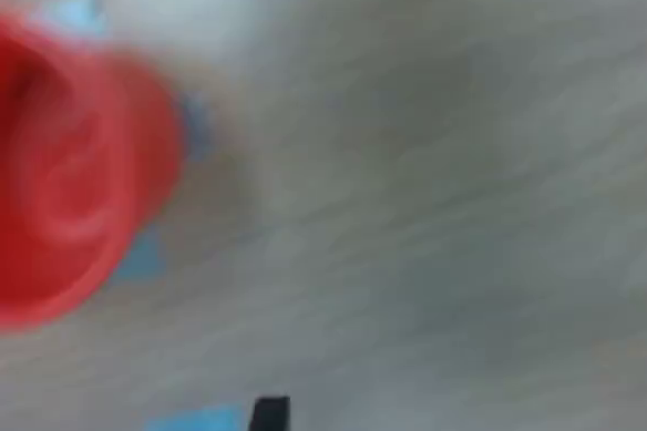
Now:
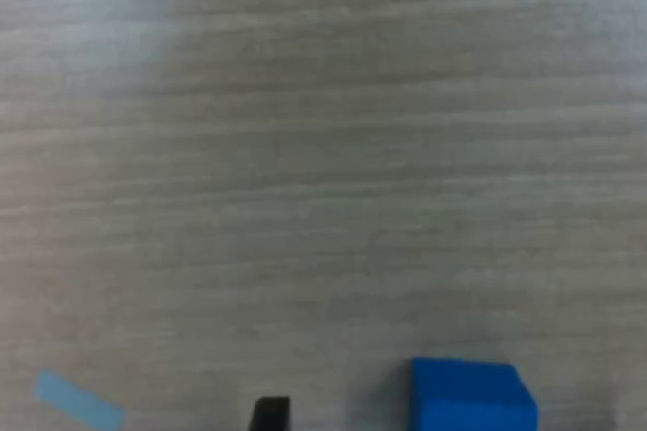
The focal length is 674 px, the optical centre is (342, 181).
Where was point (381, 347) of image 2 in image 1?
out of view
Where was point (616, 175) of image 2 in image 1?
out of view
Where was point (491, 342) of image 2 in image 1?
out of view
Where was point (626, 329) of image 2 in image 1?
out of view
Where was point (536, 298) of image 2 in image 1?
out of view
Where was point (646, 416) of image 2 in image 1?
out of view
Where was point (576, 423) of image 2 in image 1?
out of view
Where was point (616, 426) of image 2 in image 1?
out of view
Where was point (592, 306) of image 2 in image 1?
out of view
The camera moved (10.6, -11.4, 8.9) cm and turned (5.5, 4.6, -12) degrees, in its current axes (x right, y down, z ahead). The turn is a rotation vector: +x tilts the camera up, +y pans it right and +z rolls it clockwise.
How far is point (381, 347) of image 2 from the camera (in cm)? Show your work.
Match in image 1: out of view, so can't triangulate
Depth ≈ 16.9 cm
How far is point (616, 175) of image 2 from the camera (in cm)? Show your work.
Match in image 1: out of view, so can't triangulate
Depth ≈ 16.3 cm
